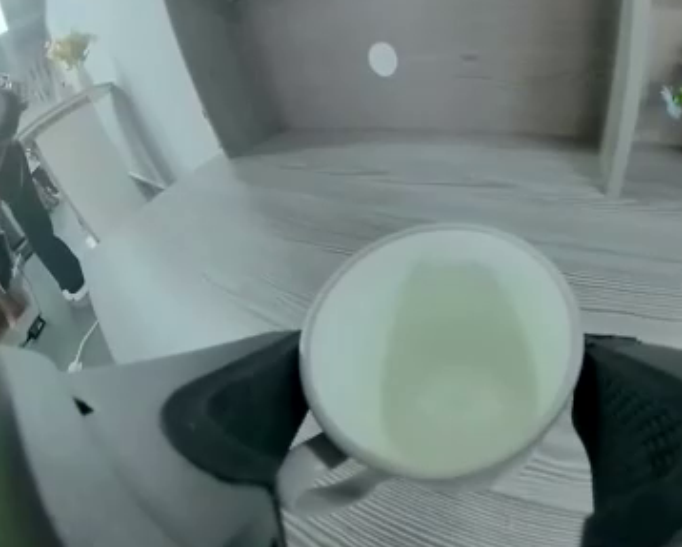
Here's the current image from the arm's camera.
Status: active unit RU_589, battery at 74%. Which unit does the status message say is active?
The active unit is RU_589.
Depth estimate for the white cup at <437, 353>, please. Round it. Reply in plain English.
The white cup at <437, 353> sits about 8 cm away.
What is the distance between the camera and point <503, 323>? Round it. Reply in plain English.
I'd say 7 cm.
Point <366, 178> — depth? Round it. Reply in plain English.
Depth: 33 cm.
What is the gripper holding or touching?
A white cup with a handle
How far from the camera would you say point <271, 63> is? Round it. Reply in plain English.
47 cm from the camera.
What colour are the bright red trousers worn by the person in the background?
The person's trousers are dark, not bright red.
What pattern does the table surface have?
It has a pale grey wood-grain pattern with streaky lines.
